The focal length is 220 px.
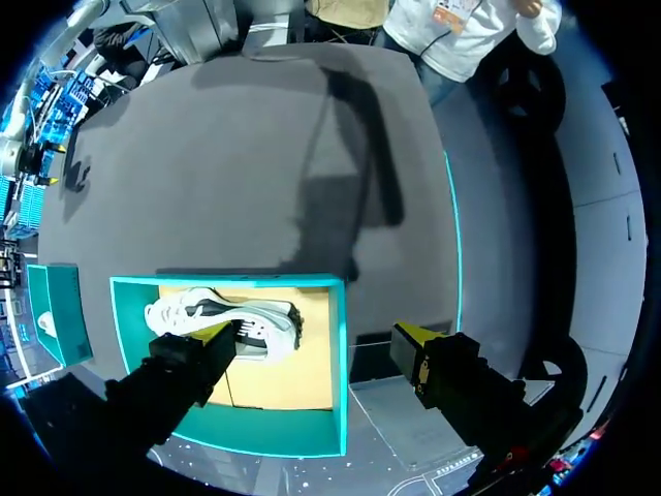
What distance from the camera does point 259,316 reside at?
286 mm

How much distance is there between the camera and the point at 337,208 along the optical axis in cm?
39.2

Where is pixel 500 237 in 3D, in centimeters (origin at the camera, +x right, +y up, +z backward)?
(134.0, 7.8, -125.7)

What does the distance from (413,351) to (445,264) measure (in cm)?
38.4

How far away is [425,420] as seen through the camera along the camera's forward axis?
169mm

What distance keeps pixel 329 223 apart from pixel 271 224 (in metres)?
0.10

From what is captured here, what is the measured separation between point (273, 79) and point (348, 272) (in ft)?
1.56

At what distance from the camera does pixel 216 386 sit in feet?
1.14

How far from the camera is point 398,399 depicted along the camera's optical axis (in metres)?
0.26

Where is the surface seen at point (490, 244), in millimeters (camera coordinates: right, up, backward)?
(1206, 22, -1250)

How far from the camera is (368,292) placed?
38.7cm

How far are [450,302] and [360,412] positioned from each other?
1.010 feet

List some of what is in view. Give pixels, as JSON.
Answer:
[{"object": "white shoe", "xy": [222, 319]}, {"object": "box", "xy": [336, 352]}]

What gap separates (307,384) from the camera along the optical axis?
1.192 ft

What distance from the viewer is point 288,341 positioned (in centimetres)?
28.1

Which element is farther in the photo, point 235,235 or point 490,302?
point 490,302

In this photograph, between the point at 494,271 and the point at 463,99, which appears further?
the point at 463,99

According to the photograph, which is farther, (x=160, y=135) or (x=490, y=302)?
(x=490, y=302)
